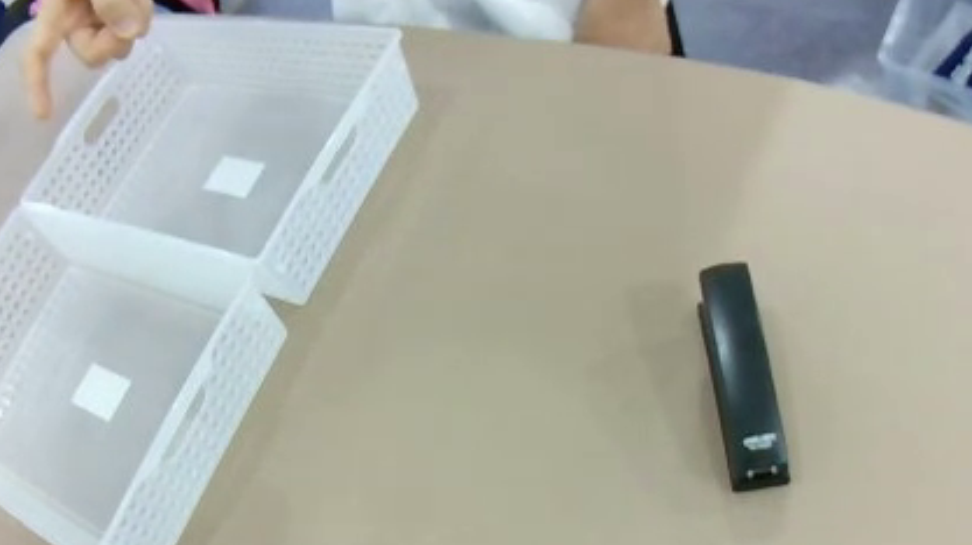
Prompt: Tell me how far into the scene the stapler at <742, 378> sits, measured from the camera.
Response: Estimated at 0.420 metres.

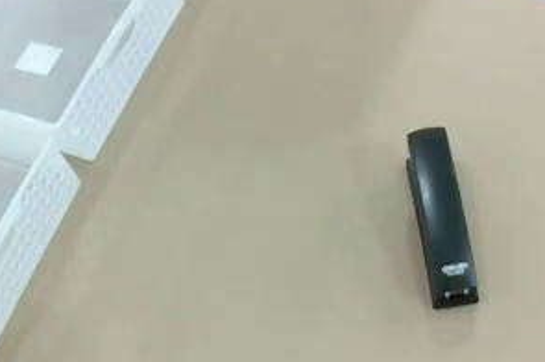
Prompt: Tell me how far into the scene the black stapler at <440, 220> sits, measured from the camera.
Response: Estimated at 0.420 metres.

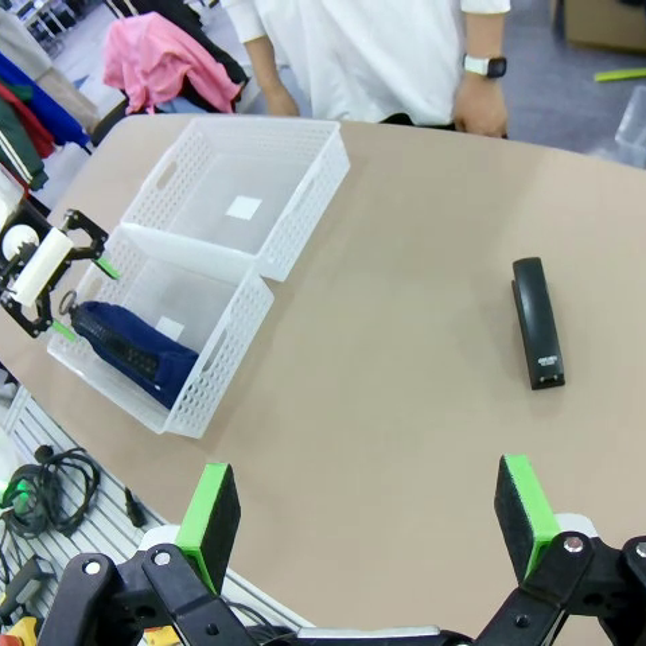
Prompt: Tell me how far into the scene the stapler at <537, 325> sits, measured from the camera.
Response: Estimated at 0.419 metres.

